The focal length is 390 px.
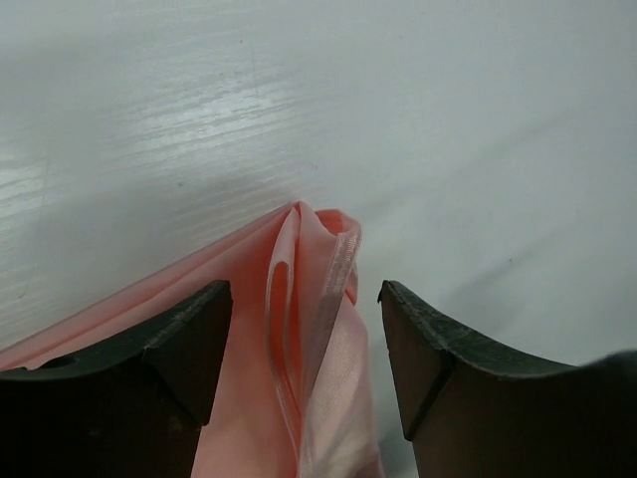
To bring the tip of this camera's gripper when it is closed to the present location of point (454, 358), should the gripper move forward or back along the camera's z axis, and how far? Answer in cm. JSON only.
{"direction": "back", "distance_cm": 7.5}

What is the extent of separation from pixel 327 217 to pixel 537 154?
18.3 centimetres

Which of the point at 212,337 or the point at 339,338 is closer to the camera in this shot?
the point at 212,337

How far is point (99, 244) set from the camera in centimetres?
14.6

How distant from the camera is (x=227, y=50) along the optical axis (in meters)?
0.158

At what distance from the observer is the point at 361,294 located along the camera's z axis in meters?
0.216

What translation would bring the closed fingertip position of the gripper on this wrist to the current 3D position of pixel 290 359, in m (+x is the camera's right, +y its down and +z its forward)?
(-0.008, 0.037, 0.029)

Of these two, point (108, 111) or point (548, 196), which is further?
point (548, 196)

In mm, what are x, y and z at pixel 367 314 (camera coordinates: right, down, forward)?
(26, 39, 220)

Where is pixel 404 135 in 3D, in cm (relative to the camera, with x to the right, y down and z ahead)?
(4.6, -6.0, 21.3)

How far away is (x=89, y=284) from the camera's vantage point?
14.6cm

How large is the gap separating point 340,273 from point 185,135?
83mm

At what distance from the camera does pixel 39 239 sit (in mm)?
136

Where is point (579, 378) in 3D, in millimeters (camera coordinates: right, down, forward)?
(22, 11, 33)

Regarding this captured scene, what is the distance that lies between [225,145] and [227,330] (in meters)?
0.083

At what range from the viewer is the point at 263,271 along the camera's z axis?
18.1 centimetres

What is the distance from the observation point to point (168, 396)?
7.4 cm

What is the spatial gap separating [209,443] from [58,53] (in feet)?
0.439

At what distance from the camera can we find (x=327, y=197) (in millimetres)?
194

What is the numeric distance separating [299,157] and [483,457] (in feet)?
0.496

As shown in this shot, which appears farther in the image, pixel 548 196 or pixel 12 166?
pixel 548 196

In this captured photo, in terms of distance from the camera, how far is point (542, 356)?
13.07 inches

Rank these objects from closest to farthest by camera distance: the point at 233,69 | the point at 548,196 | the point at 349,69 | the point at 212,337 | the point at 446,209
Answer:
the point at 212,337, the point at 233,69, the point at 349,69, the point at 446,209, the point at 548,196

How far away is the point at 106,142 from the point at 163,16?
52 mm

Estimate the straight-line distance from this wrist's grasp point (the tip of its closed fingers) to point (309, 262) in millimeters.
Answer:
11

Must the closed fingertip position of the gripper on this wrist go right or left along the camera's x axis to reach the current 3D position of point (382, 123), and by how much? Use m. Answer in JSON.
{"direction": "right", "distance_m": 0.038}

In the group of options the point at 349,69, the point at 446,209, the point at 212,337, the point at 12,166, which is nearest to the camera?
the point at 212,337
